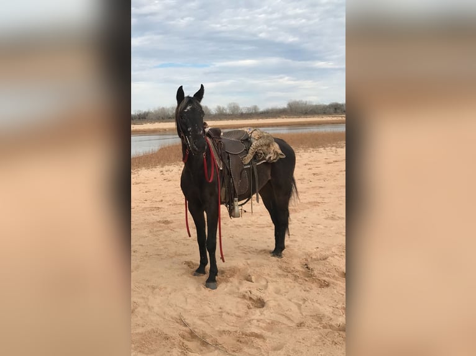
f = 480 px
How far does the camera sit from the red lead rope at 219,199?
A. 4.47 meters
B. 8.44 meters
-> A
